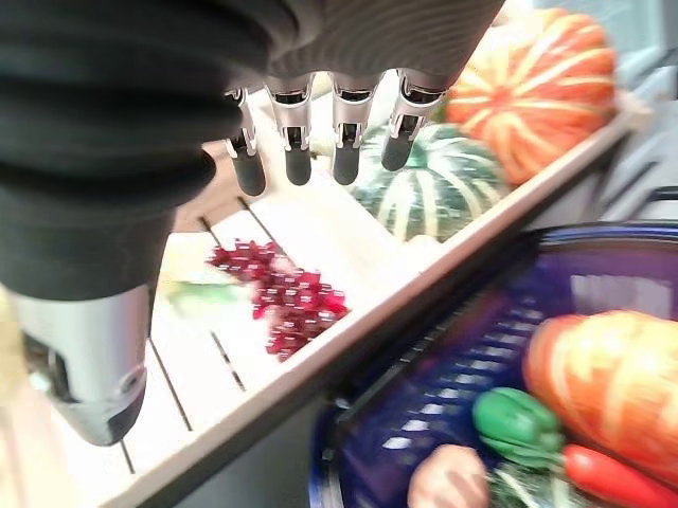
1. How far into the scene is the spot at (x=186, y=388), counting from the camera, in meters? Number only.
0.407
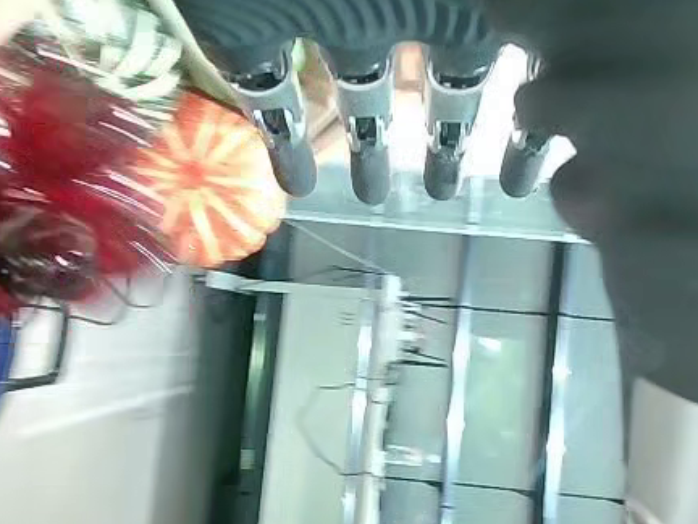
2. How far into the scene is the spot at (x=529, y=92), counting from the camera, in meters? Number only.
0.058
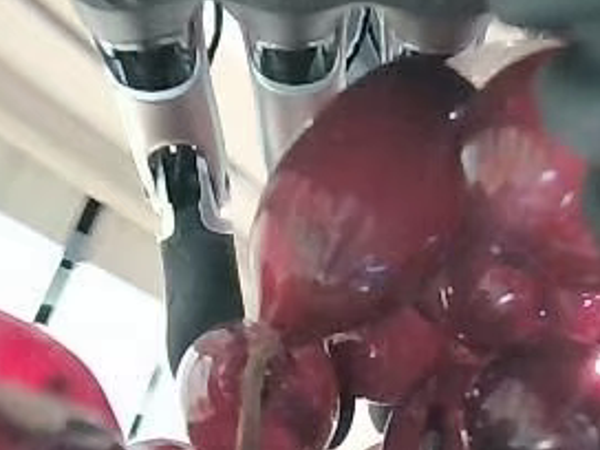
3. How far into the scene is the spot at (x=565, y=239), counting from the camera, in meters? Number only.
0.070
